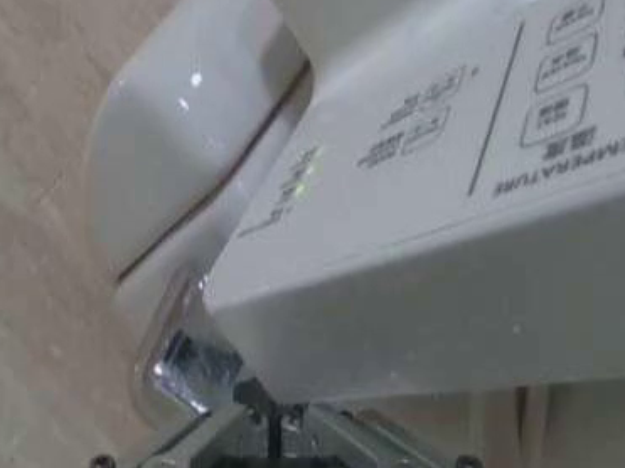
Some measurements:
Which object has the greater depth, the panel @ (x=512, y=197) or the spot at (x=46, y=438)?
The spot at (x=46, y=438)
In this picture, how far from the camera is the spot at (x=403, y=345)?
Around 12.3 cm
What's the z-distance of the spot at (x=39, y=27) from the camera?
Around 38.3 cm
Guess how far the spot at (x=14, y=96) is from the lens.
Around 35.7 cm
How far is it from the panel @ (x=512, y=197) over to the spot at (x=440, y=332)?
Around 2.7 cm
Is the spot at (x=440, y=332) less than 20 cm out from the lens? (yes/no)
Yes
